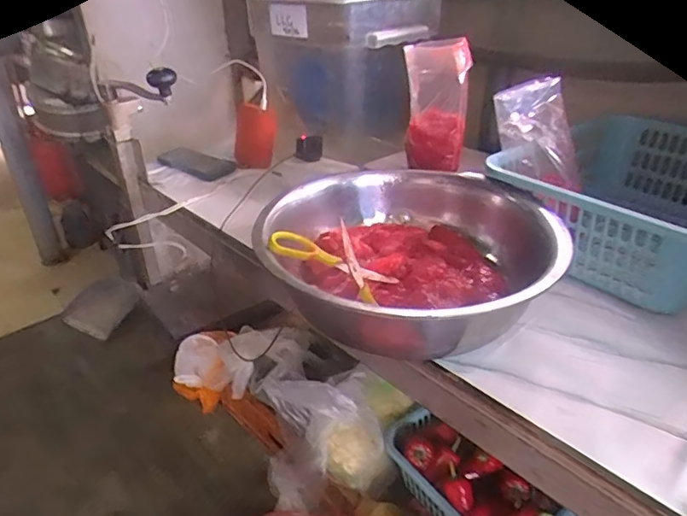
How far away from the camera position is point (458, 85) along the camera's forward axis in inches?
29.97

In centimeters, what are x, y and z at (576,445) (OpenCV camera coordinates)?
(20.8, 16.8, 45.2)

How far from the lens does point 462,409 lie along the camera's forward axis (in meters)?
0.527

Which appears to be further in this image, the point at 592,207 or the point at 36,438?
the point at 36,438

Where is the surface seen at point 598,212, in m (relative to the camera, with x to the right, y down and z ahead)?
(0.306, -0.055, 0.607)

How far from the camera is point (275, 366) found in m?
1.143

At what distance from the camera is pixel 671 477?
0.425 metres

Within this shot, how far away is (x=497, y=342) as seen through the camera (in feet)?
1.884

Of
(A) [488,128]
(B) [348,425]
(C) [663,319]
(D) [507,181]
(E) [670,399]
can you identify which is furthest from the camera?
(A) [488,128]

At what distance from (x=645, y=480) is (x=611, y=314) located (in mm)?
239

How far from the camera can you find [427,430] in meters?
1.016

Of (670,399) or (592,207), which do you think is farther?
(592,207)

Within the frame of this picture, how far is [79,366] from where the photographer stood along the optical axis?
157.9cm

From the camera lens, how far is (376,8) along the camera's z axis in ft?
2.785

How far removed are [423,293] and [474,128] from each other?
76.1cm

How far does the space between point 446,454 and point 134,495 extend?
0.733 m

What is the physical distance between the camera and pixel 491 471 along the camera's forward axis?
894mm

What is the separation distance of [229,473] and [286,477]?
0.686 ft

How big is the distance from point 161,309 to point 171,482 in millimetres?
561

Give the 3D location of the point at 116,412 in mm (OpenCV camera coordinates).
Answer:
(-637, 432, 1419)

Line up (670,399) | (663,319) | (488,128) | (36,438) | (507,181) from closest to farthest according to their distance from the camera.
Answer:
(670,399), (663,319), (507,181), (488,128), (36,438)

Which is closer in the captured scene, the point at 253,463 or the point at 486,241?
the point at 486,241

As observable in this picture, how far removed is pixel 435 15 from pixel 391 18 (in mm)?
187
